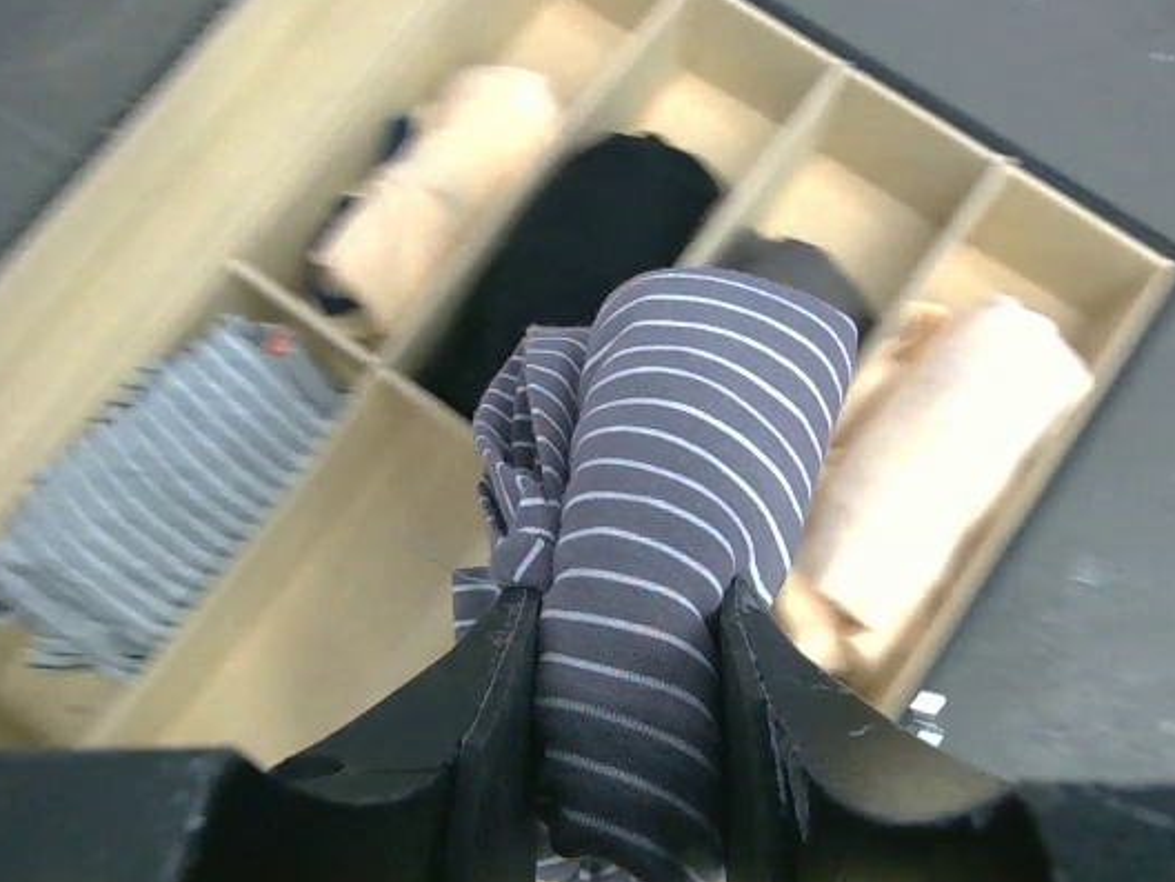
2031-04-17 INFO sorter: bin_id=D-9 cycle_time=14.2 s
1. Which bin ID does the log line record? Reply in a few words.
Bin D-9
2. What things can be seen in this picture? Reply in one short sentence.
A dark gripper, a divided wooden box, and several rolled or folded cloth items in striped grey, black, dark grey and pale peach.
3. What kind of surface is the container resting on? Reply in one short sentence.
It rests on a plain dark grey surface.
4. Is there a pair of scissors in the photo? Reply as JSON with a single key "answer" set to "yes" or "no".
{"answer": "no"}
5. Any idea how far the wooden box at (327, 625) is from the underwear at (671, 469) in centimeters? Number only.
17.5
